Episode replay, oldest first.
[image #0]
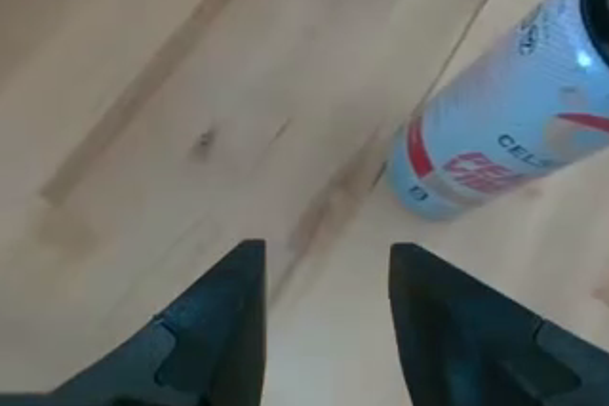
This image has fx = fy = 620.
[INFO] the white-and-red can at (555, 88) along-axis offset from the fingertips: 10 cm.
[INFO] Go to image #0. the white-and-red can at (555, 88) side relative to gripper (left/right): Right.
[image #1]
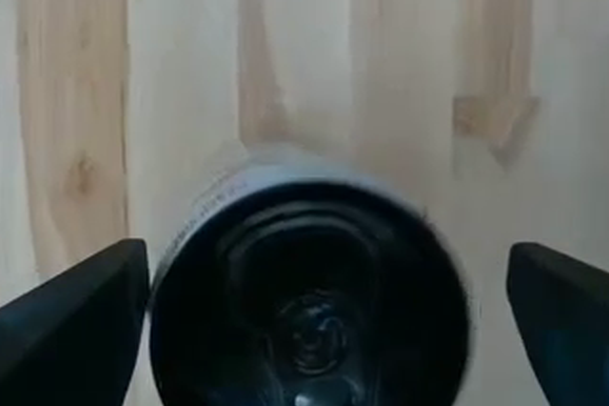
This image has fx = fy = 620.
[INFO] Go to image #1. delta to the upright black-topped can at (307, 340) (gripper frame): Left by 0 cm, down by 1 cm and back by 1 cm.
